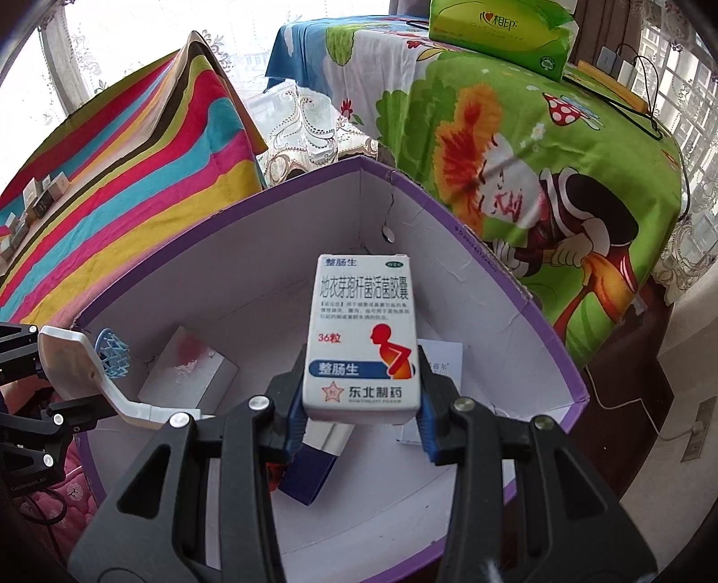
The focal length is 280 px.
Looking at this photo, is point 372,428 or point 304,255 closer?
point 372,428

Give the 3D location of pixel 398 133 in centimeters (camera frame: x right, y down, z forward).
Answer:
(3.6, -14.9, 25.3)

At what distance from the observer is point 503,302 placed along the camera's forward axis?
0.16 m

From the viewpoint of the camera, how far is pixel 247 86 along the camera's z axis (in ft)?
1.79

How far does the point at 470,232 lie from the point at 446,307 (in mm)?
78

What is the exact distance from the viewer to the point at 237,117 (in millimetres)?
234

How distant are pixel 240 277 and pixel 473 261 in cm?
19.4

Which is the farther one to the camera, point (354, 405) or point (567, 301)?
point (567, 301)

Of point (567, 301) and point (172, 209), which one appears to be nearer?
point (567, 301)

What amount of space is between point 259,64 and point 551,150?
69.6 cm

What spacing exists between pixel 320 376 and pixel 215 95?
319mm

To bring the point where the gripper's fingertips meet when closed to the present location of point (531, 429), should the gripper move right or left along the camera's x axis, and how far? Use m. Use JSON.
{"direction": "right", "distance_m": 0.050}

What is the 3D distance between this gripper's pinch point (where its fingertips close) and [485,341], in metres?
0.11

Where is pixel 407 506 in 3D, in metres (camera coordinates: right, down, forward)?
(0.034, 0.174, 0.154)

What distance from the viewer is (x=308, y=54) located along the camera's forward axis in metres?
0.33

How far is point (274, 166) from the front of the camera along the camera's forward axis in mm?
839

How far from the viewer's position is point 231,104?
0.772 feet

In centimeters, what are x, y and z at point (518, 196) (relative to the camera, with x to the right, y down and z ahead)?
(10.8, -5.7, 16.4)

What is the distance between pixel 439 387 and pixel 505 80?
0.18 meters

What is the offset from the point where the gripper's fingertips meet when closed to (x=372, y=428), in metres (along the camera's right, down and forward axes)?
(0.007, 0.087, 0.074)

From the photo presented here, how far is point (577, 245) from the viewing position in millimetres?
145

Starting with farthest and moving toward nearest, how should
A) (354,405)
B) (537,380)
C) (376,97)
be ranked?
(376,97) > (537,380) > (354,405)

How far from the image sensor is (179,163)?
0.25m

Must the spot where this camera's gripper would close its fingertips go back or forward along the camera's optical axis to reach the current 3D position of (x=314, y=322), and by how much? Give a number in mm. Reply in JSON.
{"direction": "back", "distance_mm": 29}

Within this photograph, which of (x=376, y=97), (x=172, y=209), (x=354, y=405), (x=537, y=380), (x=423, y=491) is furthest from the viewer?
(x=376, y=97)

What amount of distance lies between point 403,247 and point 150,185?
0.958ft

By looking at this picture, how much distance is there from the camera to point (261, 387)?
0.725 ft
